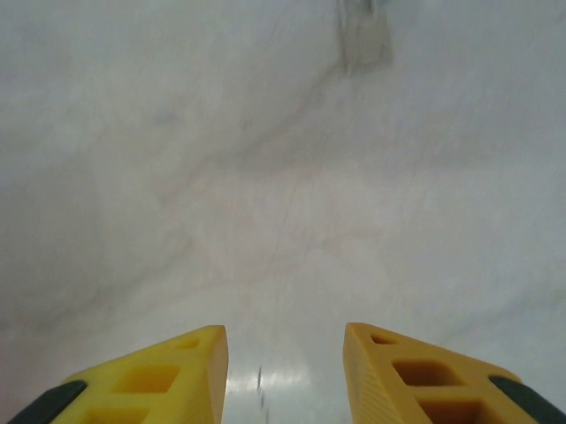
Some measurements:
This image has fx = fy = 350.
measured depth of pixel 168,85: 14.2 cm
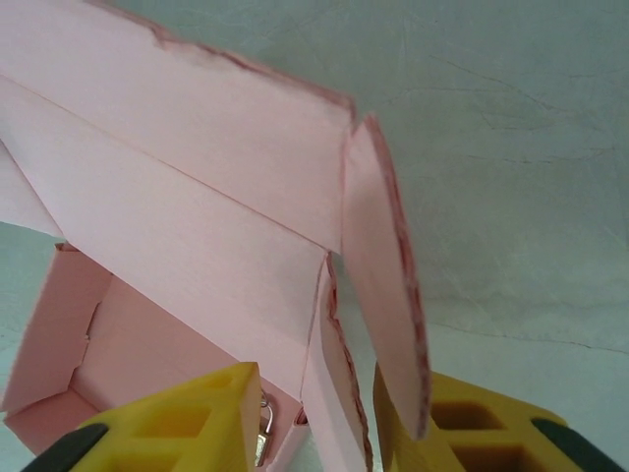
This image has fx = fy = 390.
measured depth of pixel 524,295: 16.2 cm
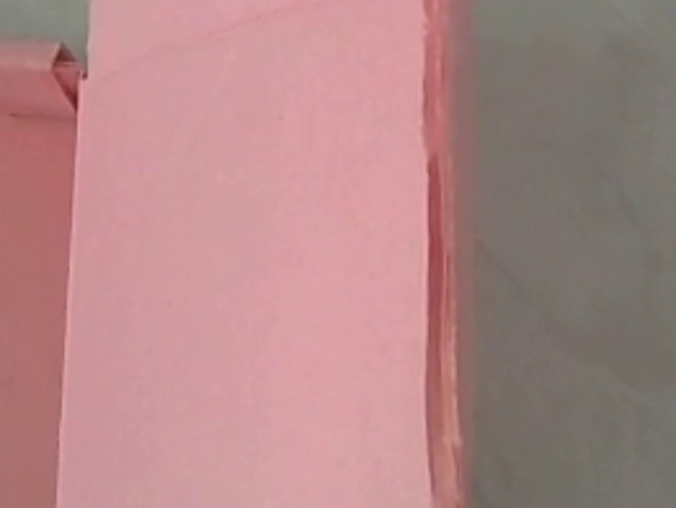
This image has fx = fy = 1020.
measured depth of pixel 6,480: 22.7 cm
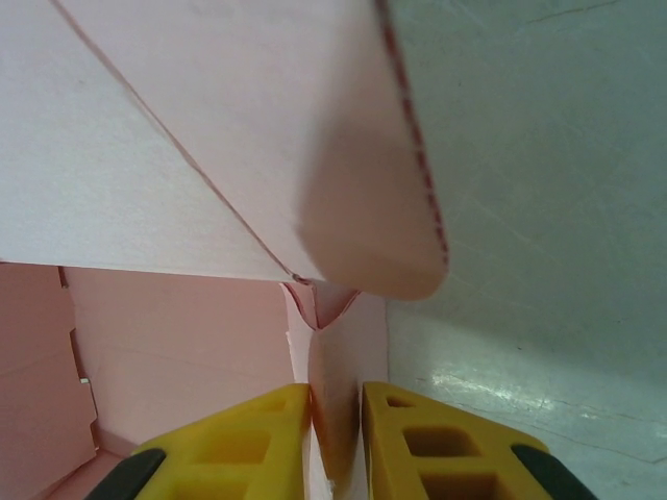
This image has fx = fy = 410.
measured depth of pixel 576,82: 8.6 cm
